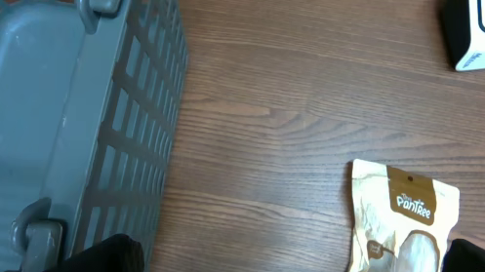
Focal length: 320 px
**Question:** After a pan to centre the grey basket near column 79, row 88 that goes twice as far as needed, on which side of centre does the grey basket near column 79, row 88 end up, right or left?
**Answer:** right

**Question:** If the camera rolled a half turn around its lens axis, which side of the image would the brown snack pouch near column 407, row 203 be on, left or right?
**Answer:** left

